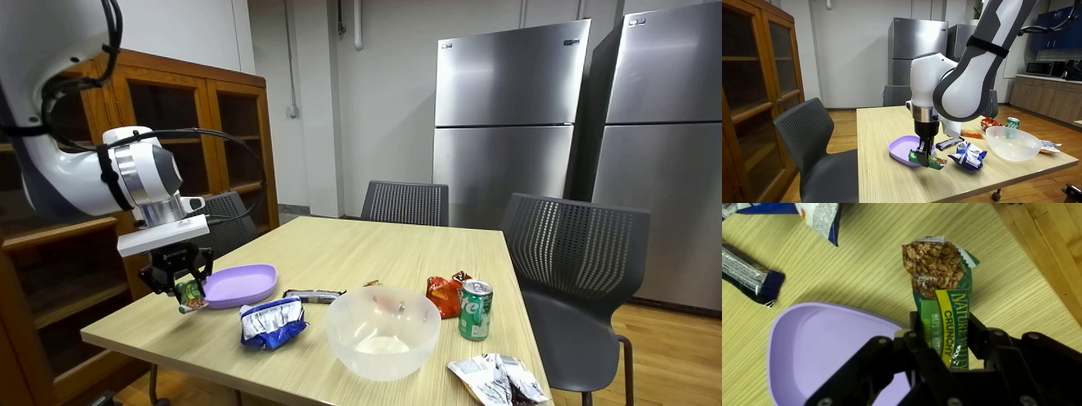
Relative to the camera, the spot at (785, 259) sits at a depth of 9.1 in.
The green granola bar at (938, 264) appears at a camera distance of 5.6 in.
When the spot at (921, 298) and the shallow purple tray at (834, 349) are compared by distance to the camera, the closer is the spot at (921, 298).
